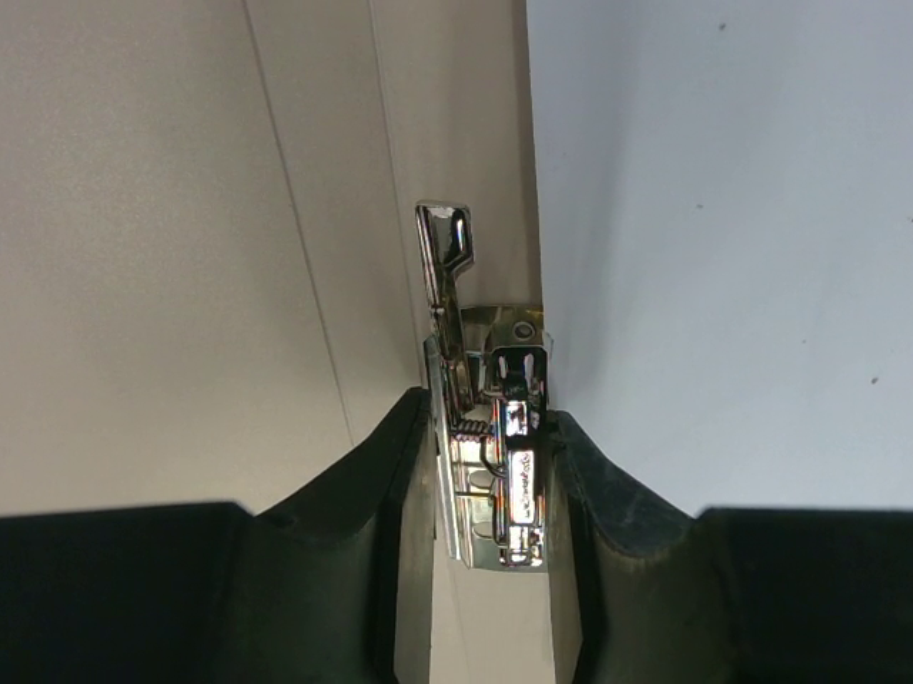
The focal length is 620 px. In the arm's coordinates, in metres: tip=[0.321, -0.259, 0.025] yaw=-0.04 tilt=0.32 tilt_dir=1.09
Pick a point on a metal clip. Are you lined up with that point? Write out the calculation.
Metal clip: at (498, 443)
Where the gripper would land: (497, 418)
Error right in the image: about -0.001 m
Error up in the image: about -0.009 m
Image right, in the arm's axes = (cos(yaw), sin(yaw)) = (cos(-0.04), sin(-0.04)) = (0.999, -0.040)
Image up, in the arm's axes = (-sin(yaw), cos(yaw)) = (0.040, 0.999)
Move = error right * image right + error up * image up = -0.001 * (0.999, -0.040) + (-0.009) * (0.040, 0.999) = (-0.001, -0.009) m
New position = tip + move = (0.321, -0.259) + (-0.001, -0.009) = (0.320, -0.268) m
Length of the move = sqrt((-0.001)^2 + (-0.009)^2) = 0.009 m
Lined up (within 0.02 m)? 0.009 < 0.02, so yes
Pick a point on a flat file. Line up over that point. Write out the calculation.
Flat file: at (149, 271)
Where the gripper would land: (497, 418)
Error right in the image: about -0.073 m
Error up in the image: about 0.039 m
Image right, in the arm's axes = (cos(yaw), sin(yaw)) = (cos(-0.04), sin(-0.04)) = (0.999, -0.040)
Image up, in the arm's axes = (-sin(yaw), cos(yaw)) = (0.040, 0.999)
Move = error right * image right + error up * image up = -0.073 * (0.999, -0.040) + 0.039 * (0.040, 0.999) = (-0.071, 0.042) m
New position = tip + move = (0.321, -0.259) + (-0.071, 0.042) = (0.250, -0.217) m
Length of the move = sqrt((-0.071)^2 + 0.042^2) = 0.082 m
Lined up to begin with (within 0.02 m)? 0.082 >= 0.02, so no
